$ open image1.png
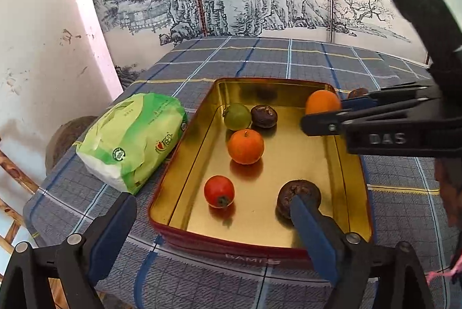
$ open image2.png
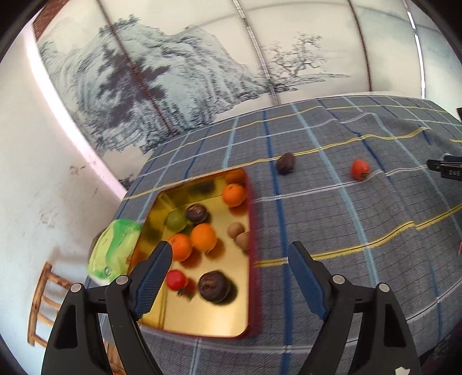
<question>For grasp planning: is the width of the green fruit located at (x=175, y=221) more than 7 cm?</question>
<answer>no</answer>
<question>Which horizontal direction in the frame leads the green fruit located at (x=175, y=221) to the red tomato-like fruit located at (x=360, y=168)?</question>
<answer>right</answer>
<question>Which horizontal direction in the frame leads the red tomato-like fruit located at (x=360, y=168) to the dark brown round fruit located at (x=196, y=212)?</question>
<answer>left</answer>
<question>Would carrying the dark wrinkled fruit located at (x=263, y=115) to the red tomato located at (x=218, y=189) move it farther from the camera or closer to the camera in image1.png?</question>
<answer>closer</answer>
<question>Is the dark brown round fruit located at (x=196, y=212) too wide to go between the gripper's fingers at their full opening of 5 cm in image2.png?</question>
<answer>no</answer>
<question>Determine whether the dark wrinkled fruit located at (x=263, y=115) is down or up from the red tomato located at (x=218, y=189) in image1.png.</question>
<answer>up</answer>
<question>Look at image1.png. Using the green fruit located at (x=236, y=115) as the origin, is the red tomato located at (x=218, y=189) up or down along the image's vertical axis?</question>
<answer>down</answer>
